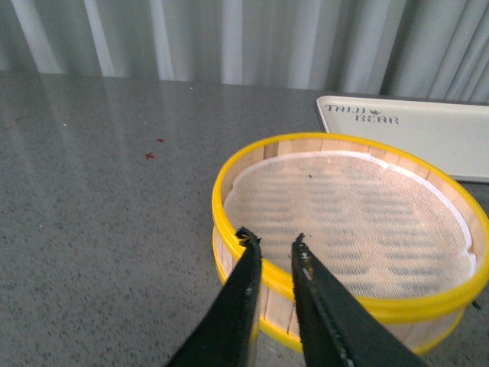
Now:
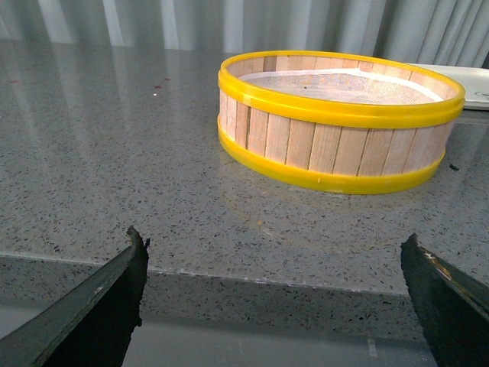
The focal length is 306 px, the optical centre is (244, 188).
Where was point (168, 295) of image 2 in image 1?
out of view
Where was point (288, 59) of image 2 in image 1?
[291, 142]
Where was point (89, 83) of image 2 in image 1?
[76, 152]
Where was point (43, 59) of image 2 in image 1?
[29, 106]
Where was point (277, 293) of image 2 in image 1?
out of view
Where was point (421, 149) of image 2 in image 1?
[444, 325]
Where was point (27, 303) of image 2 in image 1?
out of view
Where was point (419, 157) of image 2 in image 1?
[441, 330]
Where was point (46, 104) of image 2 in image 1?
[28, 196]
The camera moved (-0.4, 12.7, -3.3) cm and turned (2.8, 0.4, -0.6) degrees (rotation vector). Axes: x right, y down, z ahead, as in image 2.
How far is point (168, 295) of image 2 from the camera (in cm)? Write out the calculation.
Same point in image 1: out of view, so can't triangulate
Estimated depth ≈ 17.1 cm
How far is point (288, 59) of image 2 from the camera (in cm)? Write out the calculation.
Same point in image 1: (291, 142)
Lens distortion: small
Without the rotation = (291, 142) rotated by (-2.8, -0.4, 0.6) degrees = (289, 158)
Shift in y = 158 − 59 = 99 px
Pixels from centre = 158 − 188 = -30 px
Depth = (focal length × move down − pixels from centre × move ahead) ÷ shift = (306 × 12.7 − (-30) × (-3.3)) ÷ 99 = (3886.2 − 99) ÷ 99 = 3787.2 ÷ 99 = 38.3 cm
